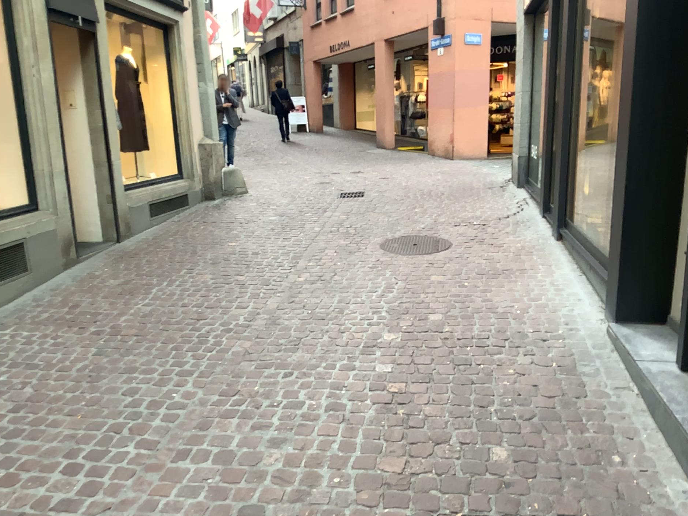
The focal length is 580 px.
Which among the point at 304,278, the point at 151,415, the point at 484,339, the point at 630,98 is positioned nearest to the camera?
the point at 151,415

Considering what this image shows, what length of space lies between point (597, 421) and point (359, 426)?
3.54 feet

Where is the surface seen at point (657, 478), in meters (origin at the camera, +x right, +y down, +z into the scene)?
(1.21, 0.85, 2.25)

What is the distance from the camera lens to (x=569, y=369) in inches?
122

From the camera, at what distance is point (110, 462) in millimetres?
2538

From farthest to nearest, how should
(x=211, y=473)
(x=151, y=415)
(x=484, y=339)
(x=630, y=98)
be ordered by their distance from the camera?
(x=484, y=339)
(x=630, y=98)
(x=151, y=415)
(x=211, y=473)

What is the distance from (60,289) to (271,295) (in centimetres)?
189

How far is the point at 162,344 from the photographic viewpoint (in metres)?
3.71

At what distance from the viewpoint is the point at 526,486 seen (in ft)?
7.36

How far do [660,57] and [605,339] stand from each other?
1.58 m

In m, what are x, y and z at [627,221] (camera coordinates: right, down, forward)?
(1.59, -0.21, 3.27)

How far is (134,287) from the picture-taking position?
15.9ft

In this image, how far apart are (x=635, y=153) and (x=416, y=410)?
1862 mm

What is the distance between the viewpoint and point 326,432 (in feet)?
8.82

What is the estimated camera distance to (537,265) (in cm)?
475

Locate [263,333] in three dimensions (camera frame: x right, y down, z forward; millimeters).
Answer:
(-533, 500, 3827)

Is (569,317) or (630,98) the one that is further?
(569,317)

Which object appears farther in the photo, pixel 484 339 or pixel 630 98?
pixel 484 339

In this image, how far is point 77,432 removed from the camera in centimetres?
276

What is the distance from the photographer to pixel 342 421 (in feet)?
9.08

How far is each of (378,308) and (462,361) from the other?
980mm

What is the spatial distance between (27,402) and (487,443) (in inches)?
92.4

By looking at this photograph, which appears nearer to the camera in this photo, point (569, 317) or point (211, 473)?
point (211, 473)
